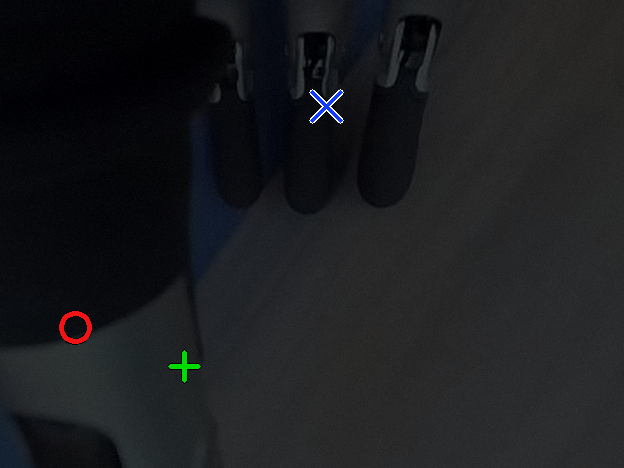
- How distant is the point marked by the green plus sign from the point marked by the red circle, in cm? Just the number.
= 1.8
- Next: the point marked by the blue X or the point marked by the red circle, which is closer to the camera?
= point marked by the red circle
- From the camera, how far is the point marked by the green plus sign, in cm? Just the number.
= 7.1
